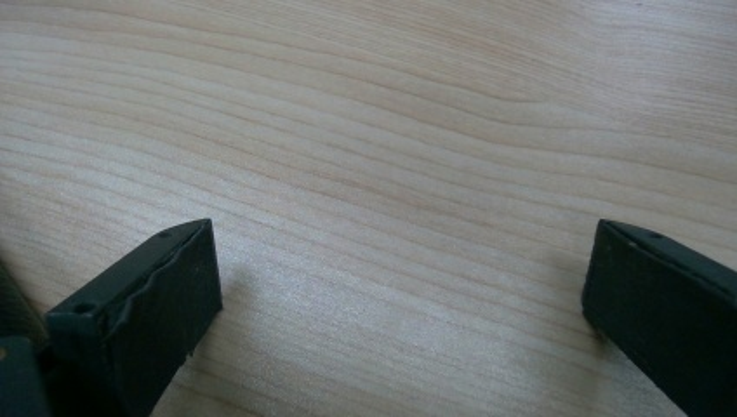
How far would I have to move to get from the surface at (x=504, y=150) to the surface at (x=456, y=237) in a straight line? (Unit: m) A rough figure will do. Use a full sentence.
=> Between the surface at (x=504, y=150) and the surface at (x=456, y=237), the distance is 0.03 m.
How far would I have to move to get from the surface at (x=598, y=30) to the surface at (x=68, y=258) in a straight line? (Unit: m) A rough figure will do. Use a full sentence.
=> Between the surface at (x=598, y=30) and the surface at (x=68, y=258), the distance is 0.19 m.
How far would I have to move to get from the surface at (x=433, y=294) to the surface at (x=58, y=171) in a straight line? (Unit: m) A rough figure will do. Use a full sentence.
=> Between the surface at (x=433, y=294) and the surface at (x=58, y=171), the distance is 0.12 m.
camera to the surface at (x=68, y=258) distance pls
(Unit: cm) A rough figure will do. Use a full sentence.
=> Measured from the camera, the surface at (x=68, y=258) is 10 cm away.
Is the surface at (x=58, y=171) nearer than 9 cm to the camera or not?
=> nope
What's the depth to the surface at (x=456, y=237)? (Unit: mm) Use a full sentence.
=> In camera coordinates, the surface at (x=456, y=237) has a depth of 102 mm.
